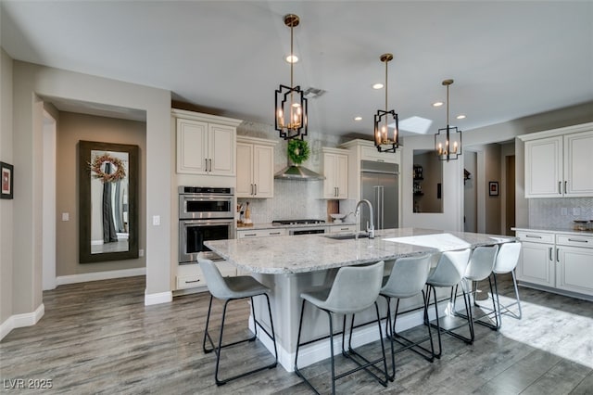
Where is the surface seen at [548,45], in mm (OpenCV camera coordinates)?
(2351, -1416, 2604)

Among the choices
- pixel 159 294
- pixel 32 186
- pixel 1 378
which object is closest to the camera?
pixel 1 378

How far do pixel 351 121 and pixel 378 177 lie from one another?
1.37m

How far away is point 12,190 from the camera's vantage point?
9.39 ft

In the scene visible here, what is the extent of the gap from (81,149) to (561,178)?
743cm

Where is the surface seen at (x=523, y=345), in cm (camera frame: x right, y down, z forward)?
(209, 136, 255)

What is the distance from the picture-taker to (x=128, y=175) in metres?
4.84

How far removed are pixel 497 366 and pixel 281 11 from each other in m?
3.28

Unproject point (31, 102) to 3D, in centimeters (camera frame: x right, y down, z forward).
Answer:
(-285, -102, 300)

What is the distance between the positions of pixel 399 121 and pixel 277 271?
427 cm

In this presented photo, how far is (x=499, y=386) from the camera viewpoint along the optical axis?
1.99m

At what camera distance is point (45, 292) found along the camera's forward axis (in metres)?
4.01

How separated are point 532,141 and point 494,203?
124 inches

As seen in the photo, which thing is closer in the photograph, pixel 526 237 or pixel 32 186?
pixel 32 186

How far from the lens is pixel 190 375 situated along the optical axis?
83.7 inches

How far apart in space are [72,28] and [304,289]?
2959 mm

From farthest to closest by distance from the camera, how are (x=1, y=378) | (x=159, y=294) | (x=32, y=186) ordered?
(x=159, y=294) → (x=32, y=186) → (x=1, y=378)

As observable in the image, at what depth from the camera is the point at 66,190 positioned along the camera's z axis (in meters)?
4.41

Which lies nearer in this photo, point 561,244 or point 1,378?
point 1,378

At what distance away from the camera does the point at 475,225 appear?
7070 mm

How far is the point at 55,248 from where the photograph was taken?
4281mm

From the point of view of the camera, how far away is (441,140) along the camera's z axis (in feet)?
19.8

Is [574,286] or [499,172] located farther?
[499,172]
